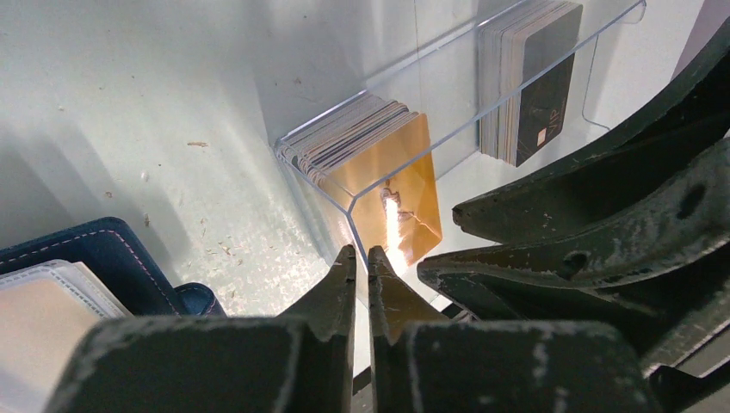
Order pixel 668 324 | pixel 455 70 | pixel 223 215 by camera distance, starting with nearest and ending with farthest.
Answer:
pixel 668 324
pixel 223 215
pixel 455 70

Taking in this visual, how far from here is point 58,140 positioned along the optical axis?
4.64 inches

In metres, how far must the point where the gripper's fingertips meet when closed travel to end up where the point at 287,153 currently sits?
0.056

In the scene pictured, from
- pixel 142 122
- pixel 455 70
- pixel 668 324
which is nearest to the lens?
pixel 668 324

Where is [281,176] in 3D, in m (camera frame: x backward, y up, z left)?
(-0.177, 0.014, 0.041)

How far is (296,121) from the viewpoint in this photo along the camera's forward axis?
0.553 ft

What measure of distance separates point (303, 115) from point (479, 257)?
98 millimetres

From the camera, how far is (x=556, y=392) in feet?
0.098

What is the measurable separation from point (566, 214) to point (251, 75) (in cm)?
13.5

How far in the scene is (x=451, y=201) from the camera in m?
0.282

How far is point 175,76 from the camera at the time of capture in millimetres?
130

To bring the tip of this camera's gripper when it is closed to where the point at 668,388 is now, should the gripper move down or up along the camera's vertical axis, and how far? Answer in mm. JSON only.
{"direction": "down", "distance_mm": 33}

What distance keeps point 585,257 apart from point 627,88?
1.346 ft

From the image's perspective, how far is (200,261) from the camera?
0.558ft

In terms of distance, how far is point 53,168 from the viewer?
121 mm

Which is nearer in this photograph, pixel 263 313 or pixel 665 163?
pixel 665 163

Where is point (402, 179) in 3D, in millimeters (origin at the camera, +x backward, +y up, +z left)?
(-169, 13, -16)

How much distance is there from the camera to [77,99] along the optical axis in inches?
4.57

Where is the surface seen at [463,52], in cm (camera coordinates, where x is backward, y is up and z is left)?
(-21.5, 9.0, -5.6)

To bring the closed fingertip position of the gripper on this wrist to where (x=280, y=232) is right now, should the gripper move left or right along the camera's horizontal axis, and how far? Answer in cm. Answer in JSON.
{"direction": "left", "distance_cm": 4.4}

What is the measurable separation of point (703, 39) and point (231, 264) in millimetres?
597

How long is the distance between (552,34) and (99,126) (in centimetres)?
22.4

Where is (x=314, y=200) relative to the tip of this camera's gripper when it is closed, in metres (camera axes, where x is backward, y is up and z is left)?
(-0.047, 0.022, 0.026)

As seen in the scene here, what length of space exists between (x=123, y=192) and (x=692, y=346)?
173 millimetres

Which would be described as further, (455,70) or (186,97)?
(455,70)

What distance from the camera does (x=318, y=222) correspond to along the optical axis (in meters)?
0.205

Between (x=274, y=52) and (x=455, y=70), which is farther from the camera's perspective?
(x=455, y=70)
